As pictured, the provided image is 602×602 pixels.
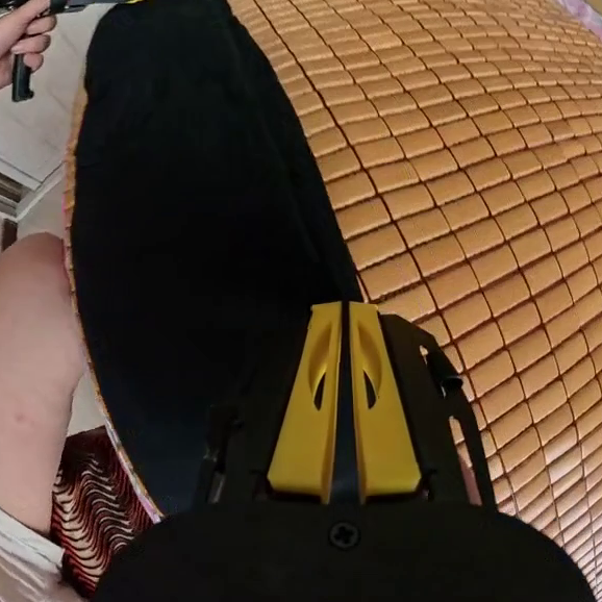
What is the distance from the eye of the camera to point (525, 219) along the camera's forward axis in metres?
0.184

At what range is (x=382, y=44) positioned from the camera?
0.227 meters

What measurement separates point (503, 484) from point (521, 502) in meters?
0.032

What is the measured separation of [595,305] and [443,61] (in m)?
0.279

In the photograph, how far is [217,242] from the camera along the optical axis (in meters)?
0.206

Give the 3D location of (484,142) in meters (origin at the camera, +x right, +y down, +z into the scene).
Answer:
(0.153, -0.140, 0.197)

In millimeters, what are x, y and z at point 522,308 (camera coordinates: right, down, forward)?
(165, 5, 178)

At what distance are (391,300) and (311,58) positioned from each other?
0.810 ft

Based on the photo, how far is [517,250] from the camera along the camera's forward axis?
0.601 feet

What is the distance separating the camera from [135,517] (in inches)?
12.54

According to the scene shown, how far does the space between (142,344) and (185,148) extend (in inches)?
6.26

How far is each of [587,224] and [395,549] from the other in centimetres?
29.9

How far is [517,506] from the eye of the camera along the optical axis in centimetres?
15.9

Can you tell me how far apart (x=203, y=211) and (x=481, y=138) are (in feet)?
0.784

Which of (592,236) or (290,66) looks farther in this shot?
(290,66)

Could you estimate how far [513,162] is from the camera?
19.1 centimetres

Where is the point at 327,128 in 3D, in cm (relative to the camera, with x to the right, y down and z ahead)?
(1.8, -14.1, 21.5)

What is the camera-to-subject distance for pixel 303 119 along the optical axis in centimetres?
22.0

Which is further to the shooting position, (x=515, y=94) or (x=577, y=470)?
(x=515, y=94)

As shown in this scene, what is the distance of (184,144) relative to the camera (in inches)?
8.60
